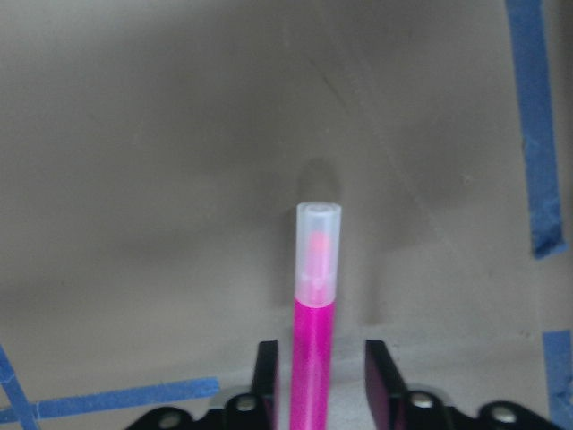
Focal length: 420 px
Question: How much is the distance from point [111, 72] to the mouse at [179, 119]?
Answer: I can't spot any mouse.

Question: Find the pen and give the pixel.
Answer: [315, 314]

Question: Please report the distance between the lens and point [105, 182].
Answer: Around 16.2cm.

